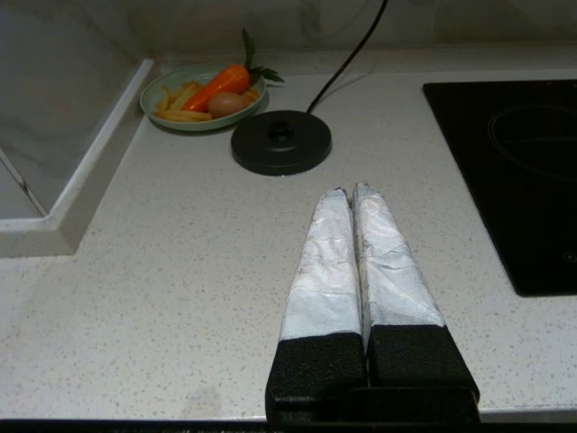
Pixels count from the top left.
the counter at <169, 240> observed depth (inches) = 17.2
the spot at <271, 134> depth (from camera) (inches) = 21.2
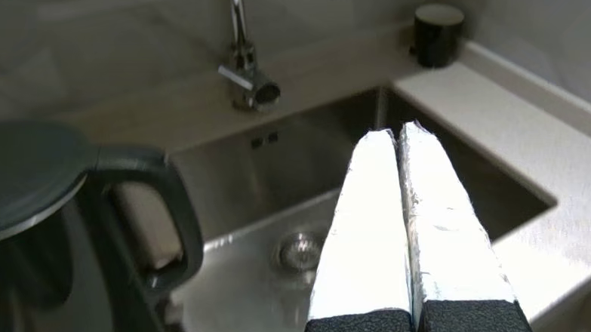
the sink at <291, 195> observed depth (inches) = 36.4
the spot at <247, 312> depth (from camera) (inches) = 30.6
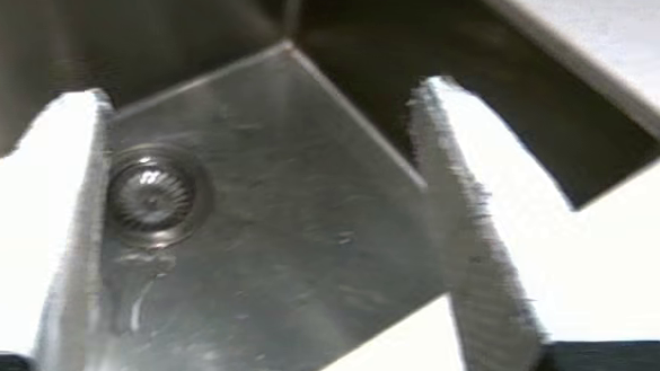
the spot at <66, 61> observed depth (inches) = 24.9
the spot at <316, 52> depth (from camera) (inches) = 31.0
